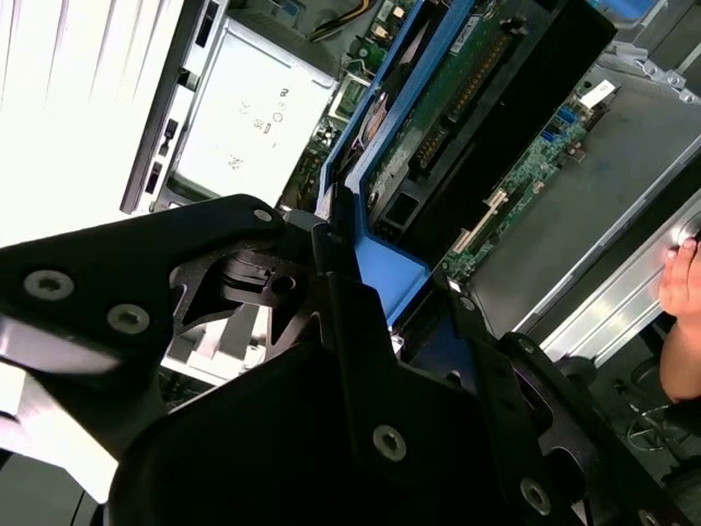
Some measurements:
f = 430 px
Prompt: Roughly how far is the spot at (571, 60) from the spot at (73, 327) in the actual scene, in centimeters? A rough figure will do.
Response: 12 centimetres

Prompt: The spot at (528, 110) is how far from the spot at (36, 361), in centimeters? A rough figure will do.
Response: 12 centimetres

Prompt: Guess how far the spot at (36, 361) is from the lens. (in centimeters) A rough figure will do.
Response: 6 centimetres

Prompt: I need to know which of the spot at (528, 110) and the spot at (387, 444) is farther from the camera.
Response: The spot at (528, 110)

Prompt: what is distance of the spot at (73, 327) to the camera
(in centimeters) A rough figure will do.
Response: 6 centimetres

